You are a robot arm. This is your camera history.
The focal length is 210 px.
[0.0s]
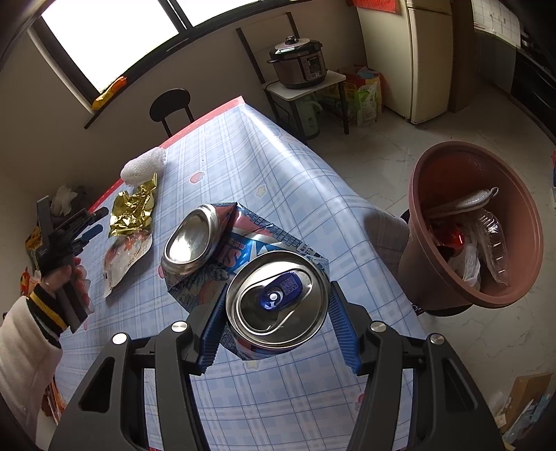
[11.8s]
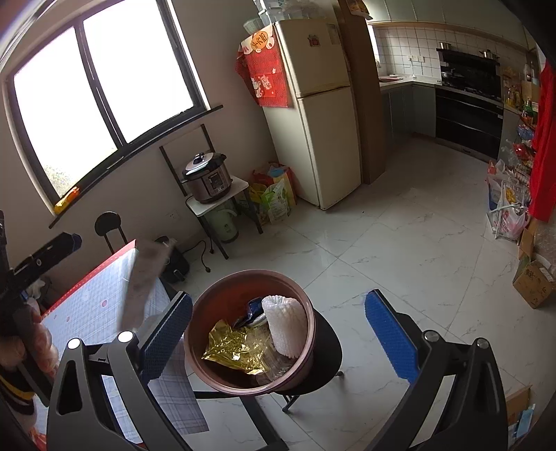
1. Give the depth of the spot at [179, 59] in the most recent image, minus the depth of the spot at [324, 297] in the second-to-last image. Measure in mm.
989
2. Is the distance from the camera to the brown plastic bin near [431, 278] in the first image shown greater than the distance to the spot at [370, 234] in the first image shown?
yes
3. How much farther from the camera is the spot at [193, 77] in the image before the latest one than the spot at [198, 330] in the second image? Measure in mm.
535
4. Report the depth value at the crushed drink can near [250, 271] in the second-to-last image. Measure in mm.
103
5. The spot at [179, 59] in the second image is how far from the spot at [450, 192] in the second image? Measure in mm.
2423
